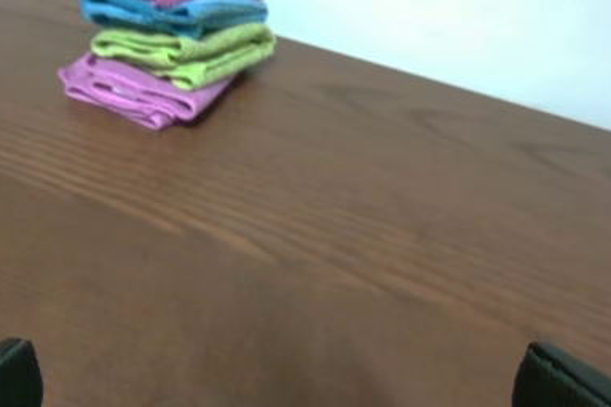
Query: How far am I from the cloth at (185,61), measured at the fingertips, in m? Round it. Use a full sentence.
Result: The gap between the jaw tips and the cloth at (185,61) is about 0.36 metres.
